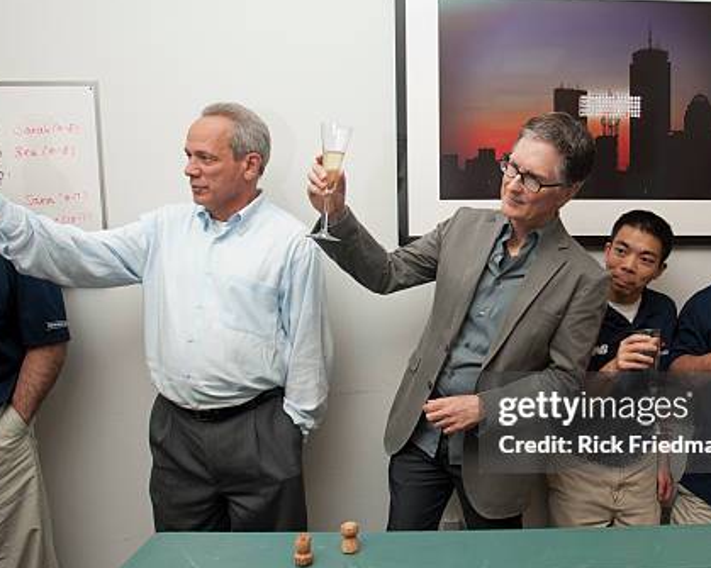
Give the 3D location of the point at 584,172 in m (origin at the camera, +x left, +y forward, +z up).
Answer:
(-0.60, 1.55, 0.29)

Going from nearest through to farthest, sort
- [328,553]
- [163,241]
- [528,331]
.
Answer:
[328,553] < [528,331] < [163,241]

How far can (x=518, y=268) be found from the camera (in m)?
1.63

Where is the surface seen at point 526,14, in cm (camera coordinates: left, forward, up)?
(-59, 204, 92)

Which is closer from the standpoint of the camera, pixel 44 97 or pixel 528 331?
pixel 528 331

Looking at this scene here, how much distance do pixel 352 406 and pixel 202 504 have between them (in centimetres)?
61

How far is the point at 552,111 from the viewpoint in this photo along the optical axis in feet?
6.92

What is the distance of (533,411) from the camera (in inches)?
63.1

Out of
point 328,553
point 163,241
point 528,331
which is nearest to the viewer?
point 328,553

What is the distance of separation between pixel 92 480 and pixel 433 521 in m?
1.27

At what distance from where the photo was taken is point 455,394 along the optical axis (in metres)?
1.64

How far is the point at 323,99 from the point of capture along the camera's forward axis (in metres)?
2.08

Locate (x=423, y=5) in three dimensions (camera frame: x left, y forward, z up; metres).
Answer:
(-0.23, 2.02, 0.93)

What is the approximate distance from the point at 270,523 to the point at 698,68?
6.91 ft

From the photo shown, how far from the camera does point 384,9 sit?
80.4 inches

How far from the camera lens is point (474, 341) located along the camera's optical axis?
164 cm

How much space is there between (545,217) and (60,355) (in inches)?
62.2

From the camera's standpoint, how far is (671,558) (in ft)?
3.04

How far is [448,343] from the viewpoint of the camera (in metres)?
1.65

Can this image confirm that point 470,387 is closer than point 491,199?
Yes

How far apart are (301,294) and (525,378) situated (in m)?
0.68

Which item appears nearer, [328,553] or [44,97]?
[328,553]

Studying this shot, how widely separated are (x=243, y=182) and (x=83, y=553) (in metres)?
1.52
